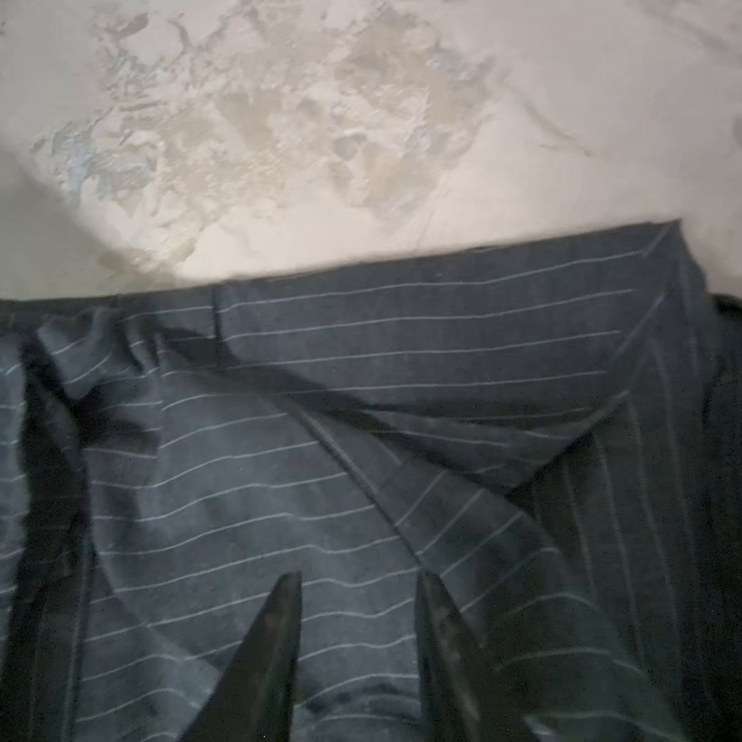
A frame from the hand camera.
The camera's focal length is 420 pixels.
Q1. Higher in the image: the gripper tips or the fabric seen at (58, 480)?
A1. the fabric seen at (58, 480)

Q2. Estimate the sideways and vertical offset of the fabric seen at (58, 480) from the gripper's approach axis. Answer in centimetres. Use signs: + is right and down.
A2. (-11.4, 2.1)

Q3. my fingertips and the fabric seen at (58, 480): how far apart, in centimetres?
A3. 13.2

